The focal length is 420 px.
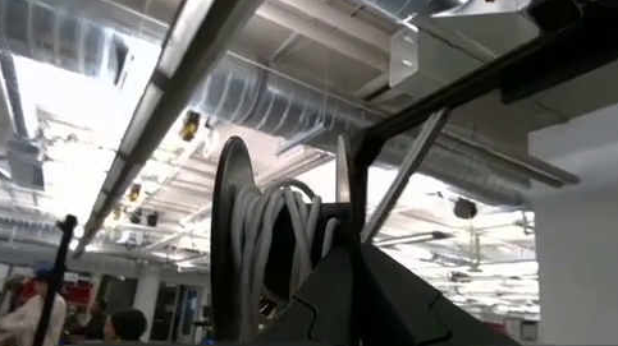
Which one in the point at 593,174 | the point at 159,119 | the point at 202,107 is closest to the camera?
the point at 159,119

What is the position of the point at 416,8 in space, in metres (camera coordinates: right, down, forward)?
(0.429, -0.657, 1.672)

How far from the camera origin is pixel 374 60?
2660mm

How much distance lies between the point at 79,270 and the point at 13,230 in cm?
95.2

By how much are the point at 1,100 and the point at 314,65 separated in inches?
122.88

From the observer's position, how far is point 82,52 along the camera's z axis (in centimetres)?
236.2

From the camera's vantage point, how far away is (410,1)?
163.7 cm

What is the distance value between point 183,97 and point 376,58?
1303 millimetres

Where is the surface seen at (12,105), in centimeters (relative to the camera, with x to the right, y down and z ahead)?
(-250.2, -57.0, 350.7)

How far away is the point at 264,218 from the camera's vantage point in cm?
11.9

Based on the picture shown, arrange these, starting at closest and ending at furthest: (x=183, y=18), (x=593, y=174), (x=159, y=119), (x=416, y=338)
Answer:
(x=416, y=338)
(x=183, y=18)
(x=159, y=119)
(x=593, y=174)

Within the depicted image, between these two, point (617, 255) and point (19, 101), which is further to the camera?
point (19, 101)

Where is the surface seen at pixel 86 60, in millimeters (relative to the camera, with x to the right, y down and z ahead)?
(-1275, -643, 2396)

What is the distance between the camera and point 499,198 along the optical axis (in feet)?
12.304

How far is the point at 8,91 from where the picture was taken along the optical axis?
3295mm

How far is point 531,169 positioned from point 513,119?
45.6cm

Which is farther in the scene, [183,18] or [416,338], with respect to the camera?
[183,18]

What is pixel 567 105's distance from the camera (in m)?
3.328

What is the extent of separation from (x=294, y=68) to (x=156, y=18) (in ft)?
3.233

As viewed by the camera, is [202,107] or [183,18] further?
[202,107]

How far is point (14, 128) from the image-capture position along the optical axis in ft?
12.792

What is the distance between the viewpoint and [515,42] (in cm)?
178.4

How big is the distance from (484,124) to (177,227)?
426.1 centimetres
